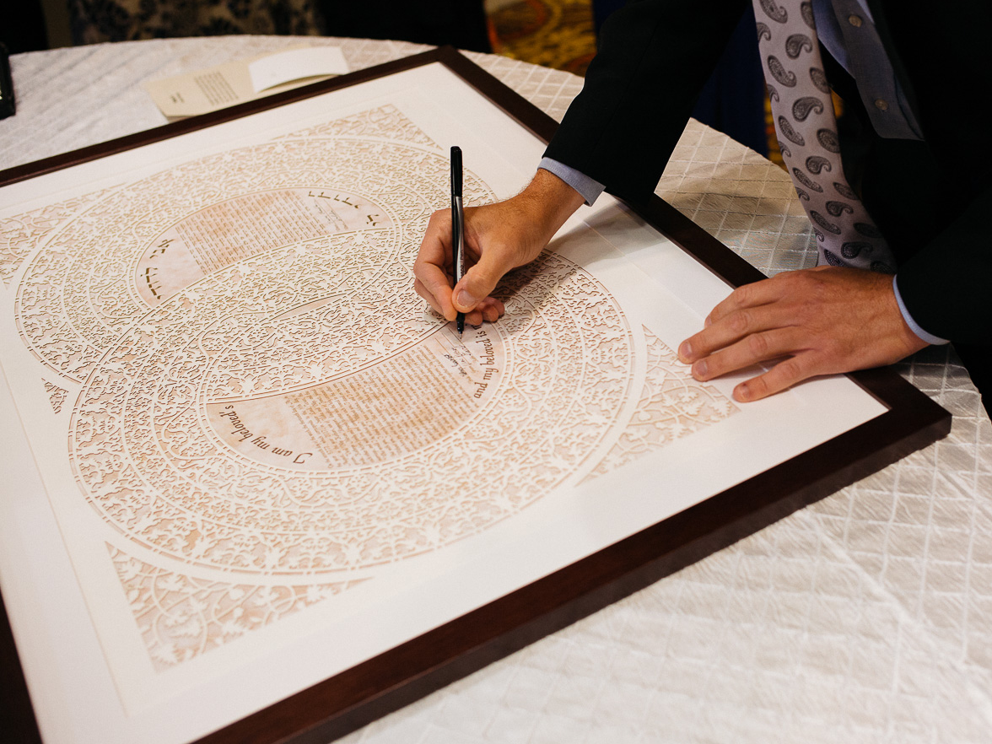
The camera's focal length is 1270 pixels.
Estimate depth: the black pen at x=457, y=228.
It's roughly 89.1 cm from the lens.
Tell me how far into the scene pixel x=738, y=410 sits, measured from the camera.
Its depth is about 78.5 cm.
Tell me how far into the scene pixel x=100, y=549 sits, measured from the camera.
It's roughly 72.8 cm from the lens.
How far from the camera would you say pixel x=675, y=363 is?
Maybe 82.1 cm.
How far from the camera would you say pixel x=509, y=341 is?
Looks like 85.7 cm.
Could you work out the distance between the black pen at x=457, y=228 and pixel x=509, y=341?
9.5 cm or so.
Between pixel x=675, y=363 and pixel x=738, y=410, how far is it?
Straight line: 6.0 cm.
